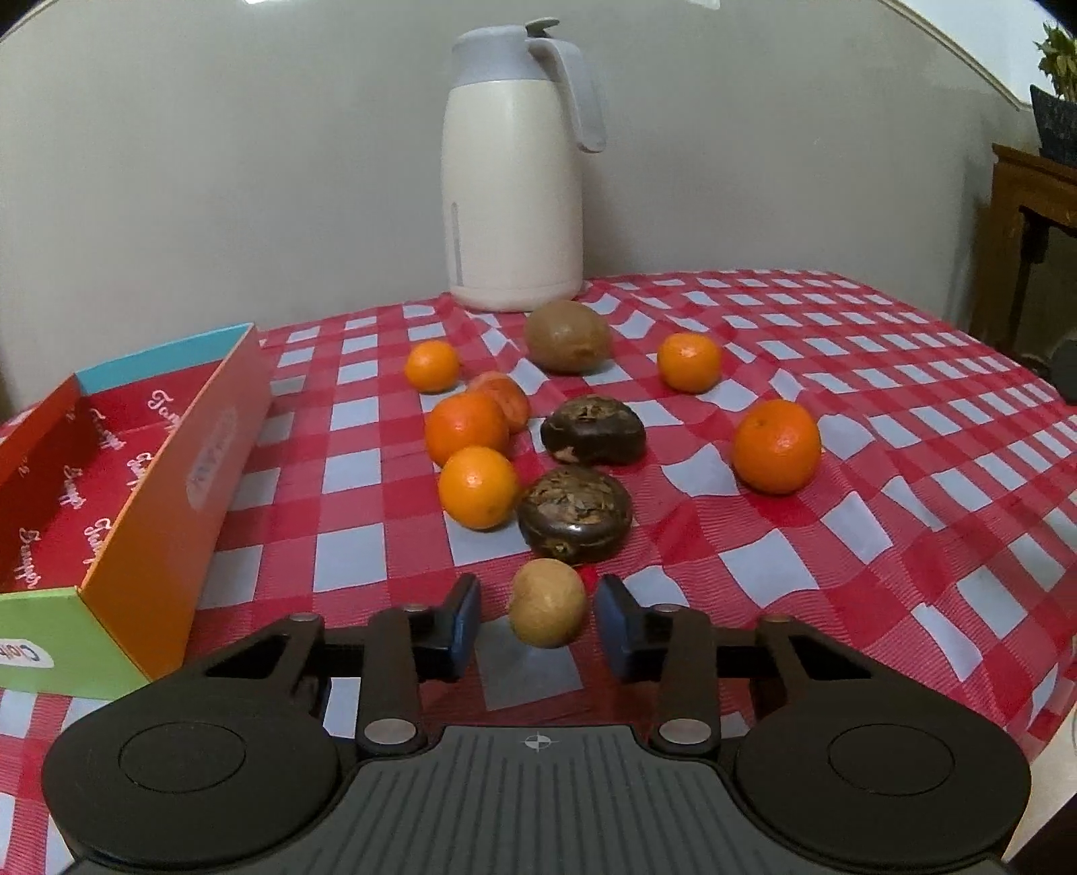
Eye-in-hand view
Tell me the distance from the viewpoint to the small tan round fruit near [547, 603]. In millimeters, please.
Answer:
139 millimeters.
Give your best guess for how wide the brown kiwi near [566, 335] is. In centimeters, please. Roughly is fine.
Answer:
5 centimeters.
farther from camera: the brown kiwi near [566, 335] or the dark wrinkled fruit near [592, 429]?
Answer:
The brown kiwi.
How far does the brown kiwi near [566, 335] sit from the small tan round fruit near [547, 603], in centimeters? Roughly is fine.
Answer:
19 centimeters.
